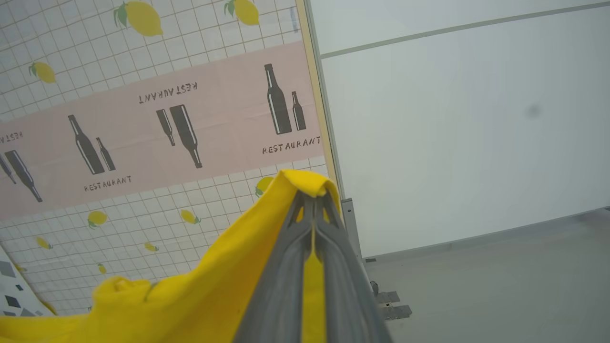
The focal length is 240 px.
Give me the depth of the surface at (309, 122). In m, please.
roughly 0.656 metres
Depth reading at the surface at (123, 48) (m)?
roughly 0.598 metres
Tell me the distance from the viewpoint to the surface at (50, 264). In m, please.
roughly 0.823 metres
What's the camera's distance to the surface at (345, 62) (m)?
roughly 0.762 metres
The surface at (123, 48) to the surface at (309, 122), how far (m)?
roughly 0.527 metres
